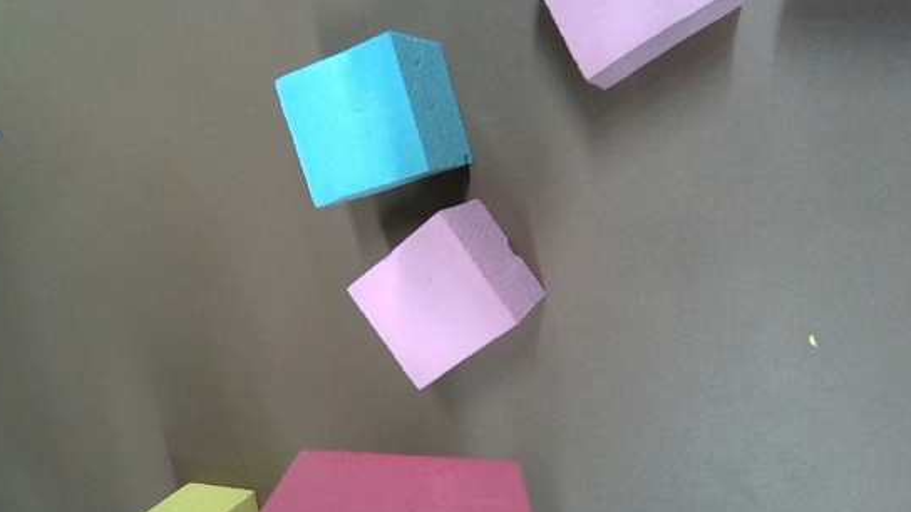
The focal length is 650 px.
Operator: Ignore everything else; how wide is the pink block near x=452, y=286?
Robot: ~7.6 centimeters
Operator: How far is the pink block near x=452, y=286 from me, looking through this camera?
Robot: ~28.7 centimeters
